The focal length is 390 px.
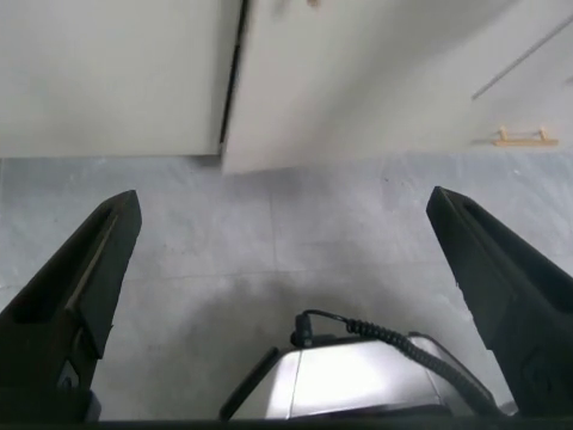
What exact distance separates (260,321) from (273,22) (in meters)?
0.57

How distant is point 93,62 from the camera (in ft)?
1.52

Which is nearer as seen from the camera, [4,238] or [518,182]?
[4,238]

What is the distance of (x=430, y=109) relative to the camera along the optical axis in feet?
2.27

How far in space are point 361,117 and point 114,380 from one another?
0.67 meters

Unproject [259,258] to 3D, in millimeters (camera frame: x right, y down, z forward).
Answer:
(-61, 95, 847)

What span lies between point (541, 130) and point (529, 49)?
0.34 meters

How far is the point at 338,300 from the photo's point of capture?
33.86 inches

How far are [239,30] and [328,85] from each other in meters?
0.17

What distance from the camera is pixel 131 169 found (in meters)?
0.83

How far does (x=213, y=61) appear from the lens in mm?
494

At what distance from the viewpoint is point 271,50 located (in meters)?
0.49

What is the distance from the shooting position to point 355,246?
906 mm

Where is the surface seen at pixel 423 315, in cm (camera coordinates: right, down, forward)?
(30.2, 22.6, 89.4)

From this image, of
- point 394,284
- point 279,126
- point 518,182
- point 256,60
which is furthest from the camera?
point 518,182

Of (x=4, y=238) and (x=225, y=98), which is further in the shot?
(x=4, y=238)

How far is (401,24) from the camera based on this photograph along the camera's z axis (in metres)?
0.48

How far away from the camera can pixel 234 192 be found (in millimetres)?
875

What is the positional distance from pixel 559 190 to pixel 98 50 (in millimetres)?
1153

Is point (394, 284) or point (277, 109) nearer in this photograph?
point (277, 109)

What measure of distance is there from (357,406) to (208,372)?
320 mm

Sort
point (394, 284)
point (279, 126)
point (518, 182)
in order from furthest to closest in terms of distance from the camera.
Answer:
point (518, 182)
point (394, 284)
point (279, 126)

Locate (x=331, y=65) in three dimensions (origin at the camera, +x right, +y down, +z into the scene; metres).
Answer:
(0.058, -0.202, 0.535)
